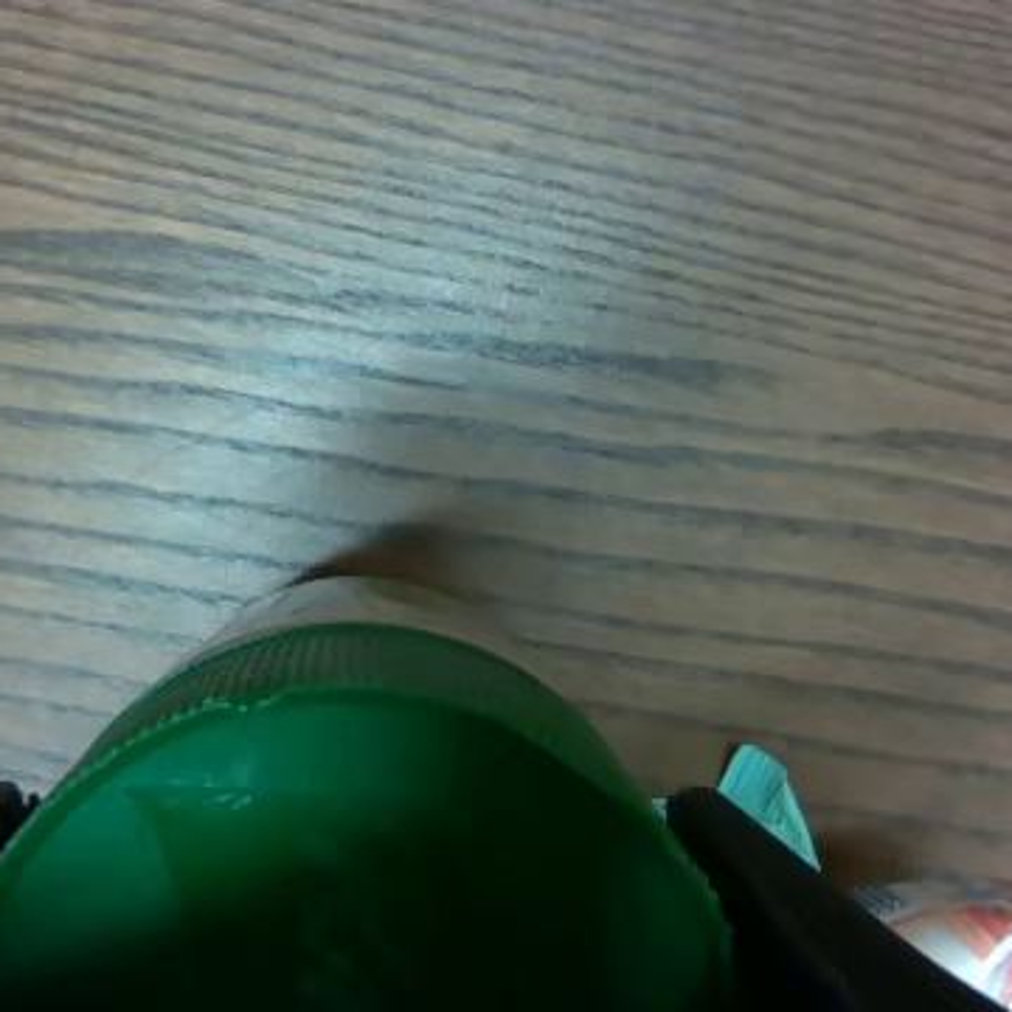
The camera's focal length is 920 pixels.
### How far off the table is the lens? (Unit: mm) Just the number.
172

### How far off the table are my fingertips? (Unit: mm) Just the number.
79

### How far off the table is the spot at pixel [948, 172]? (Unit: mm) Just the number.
0

